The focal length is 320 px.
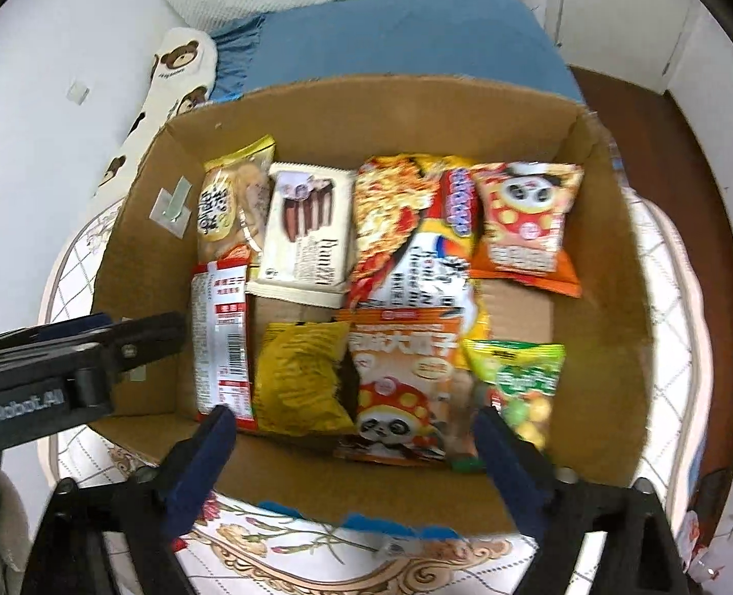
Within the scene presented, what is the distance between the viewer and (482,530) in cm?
10.8

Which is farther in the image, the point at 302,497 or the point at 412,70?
the point at 412,70

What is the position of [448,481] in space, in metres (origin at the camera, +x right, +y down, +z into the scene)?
(0.055, 0.119, 0.175)

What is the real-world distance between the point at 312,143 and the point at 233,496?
271 mm

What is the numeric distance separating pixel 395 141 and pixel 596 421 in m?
0.262

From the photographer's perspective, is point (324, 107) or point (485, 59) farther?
point (485, 59)

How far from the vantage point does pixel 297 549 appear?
0.218 meters

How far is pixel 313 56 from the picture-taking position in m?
0.873

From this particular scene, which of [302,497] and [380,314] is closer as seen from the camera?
[302,497]

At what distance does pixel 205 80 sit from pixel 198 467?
141.8 centimetres

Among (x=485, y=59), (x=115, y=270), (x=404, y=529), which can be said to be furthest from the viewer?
(x=485, y=59)

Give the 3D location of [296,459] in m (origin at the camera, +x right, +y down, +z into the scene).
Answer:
(-0.050, 0.117, 0.203)

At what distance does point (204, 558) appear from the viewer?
0.238 meters

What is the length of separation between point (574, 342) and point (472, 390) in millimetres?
88

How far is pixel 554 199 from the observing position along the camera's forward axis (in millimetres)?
194

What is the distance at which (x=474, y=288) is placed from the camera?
23.0 centimetres

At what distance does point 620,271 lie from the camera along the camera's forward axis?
150mm

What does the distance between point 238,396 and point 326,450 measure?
8.7cm

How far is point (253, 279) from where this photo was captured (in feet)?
0.816

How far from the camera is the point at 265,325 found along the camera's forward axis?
266 mm

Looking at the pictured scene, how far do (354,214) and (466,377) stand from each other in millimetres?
157

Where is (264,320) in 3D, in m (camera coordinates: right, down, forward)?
(-0.089, 0.020, 0.267)

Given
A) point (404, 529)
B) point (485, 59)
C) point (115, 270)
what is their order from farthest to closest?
point (485, 59), point (115, 270), point (404, 529)
